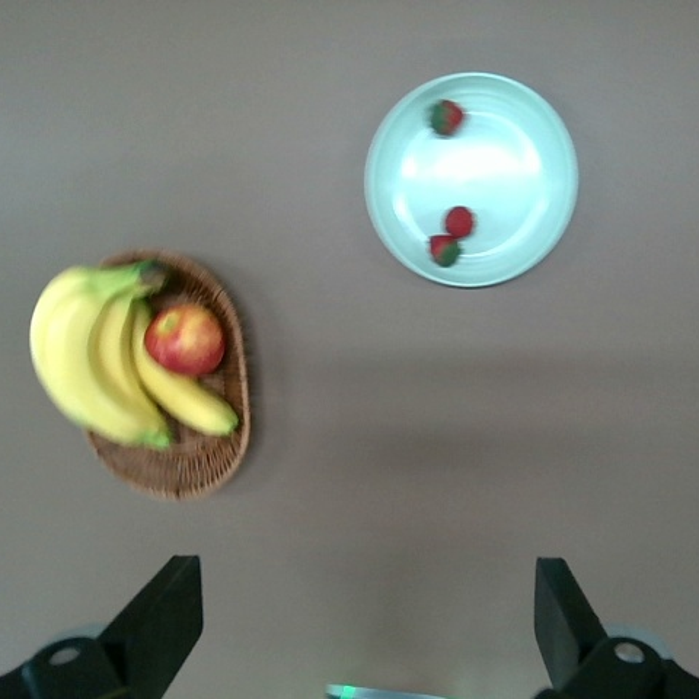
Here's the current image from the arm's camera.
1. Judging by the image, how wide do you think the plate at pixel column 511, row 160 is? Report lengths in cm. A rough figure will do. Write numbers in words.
Twenty centimetres
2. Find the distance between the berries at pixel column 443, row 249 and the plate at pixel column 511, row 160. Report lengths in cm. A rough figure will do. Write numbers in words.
Eleven centimetres
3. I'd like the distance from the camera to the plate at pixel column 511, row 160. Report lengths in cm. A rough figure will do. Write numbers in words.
Fifty-four centimetres
